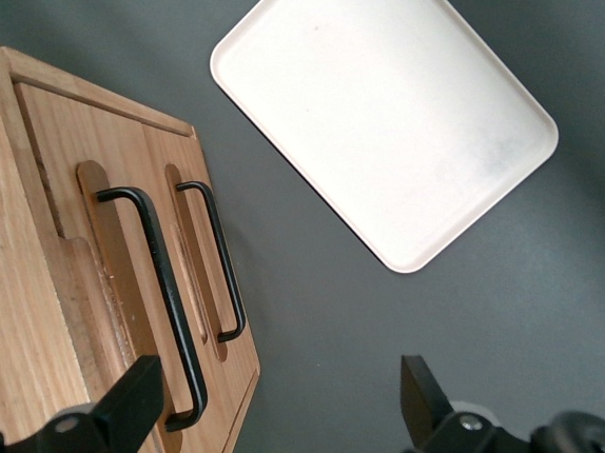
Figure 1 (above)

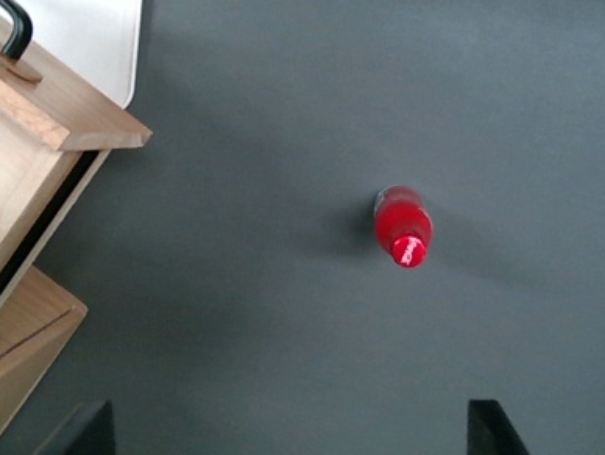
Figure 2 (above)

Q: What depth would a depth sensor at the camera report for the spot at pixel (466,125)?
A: 62.6 cm
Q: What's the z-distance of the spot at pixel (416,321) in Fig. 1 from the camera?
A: 53.6 cm
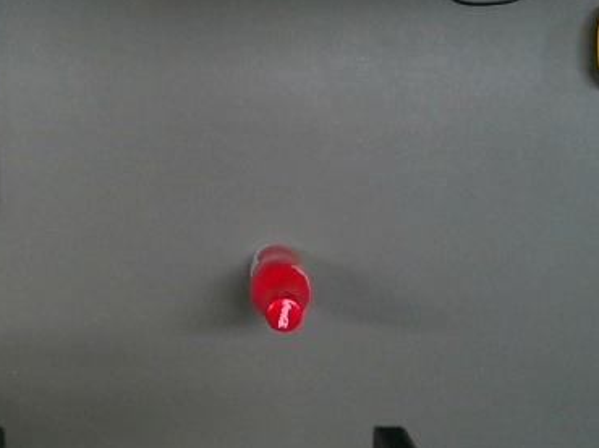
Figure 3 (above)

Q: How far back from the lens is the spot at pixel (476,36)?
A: 64.4 cm
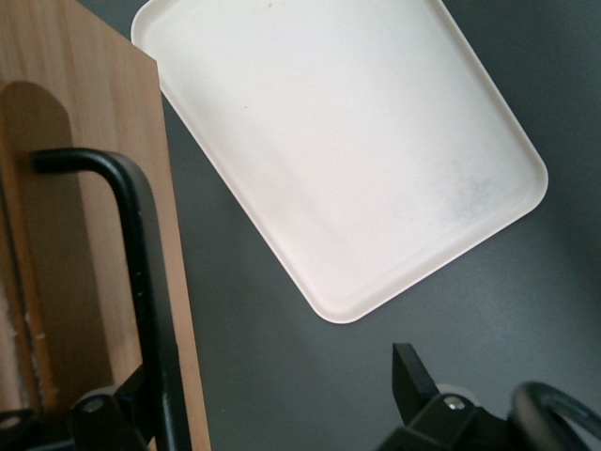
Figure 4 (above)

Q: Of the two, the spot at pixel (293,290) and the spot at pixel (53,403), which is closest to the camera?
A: the spot at pixel (53,403)
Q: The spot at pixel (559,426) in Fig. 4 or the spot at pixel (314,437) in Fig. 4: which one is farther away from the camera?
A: the spot at pixel (314,437) in Fig. 4
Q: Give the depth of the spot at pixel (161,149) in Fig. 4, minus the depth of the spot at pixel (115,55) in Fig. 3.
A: -39.3 cm
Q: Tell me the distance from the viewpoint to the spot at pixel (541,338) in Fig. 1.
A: 52.6 cm
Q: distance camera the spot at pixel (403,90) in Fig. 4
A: 35.3 cm
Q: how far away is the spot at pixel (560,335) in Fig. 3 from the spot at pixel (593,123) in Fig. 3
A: 22.0 cm
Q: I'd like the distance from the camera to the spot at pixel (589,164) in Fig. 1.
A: 49.5 cm
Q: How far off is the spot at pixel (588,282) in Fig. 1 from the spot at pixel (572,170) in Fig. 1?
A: 14.3 cm
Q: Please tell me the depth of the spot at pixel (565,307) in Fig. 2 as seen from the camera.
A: 65.7 cm
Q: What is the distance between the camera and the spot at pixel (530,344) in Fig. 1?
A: 52.9 cm
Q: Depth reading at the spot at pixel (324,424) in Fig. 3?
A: 67.8 cm
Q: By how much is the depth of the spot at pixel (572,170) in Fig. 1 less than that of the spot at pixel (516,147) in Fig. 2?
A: 12.9 cm
